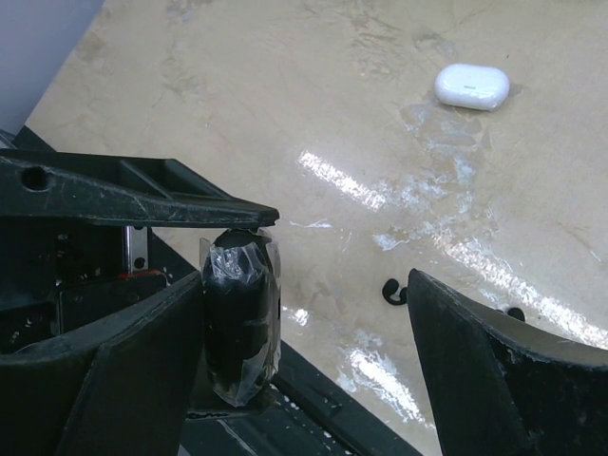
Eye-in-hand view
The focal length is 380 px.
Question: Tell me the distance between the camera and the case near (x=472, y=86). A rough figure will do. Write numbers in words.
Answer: three hundred forty-five millimetres

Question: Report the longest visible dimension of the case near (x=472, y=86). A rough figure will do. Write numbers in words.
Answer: sixty-six millimetres

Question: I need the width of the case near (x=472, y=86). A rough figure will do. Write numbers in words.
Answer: thirty-nine millimetres

